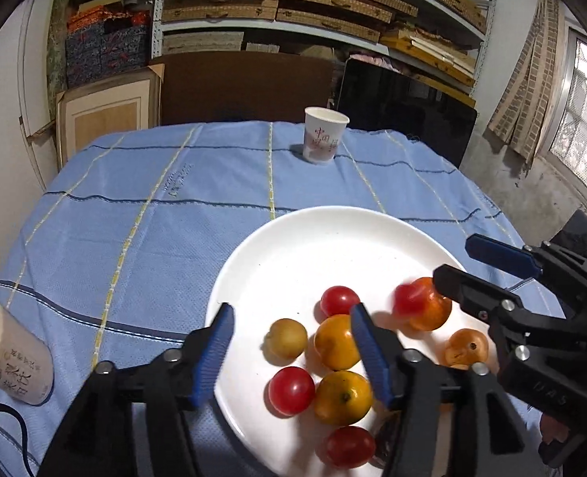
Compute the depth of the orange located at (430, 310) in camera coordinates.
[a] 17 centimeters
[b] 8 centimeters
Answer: a
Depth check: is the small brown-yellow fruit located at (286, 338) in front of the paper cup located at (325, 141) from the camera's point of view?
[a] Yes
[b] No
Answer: a
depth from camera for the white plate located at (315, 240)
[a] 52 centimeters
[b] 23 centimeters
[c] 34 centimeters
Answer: b
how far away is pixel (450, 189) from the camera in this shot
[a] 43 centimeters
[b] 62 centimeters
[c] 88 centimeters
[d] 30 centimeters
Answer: a
